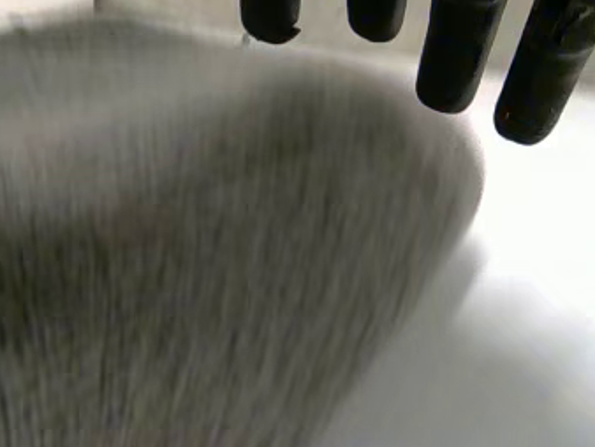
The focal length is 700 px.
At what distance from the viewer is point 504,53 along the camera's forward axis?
63.7cm

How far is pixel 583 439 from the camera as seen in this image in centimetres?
24.1

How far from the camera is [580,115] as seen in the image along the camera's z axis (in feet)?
1.809

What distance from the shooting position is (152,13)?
875 mm

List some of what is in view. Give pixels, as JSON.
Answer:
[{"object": "towel", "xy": [125, 395]}]
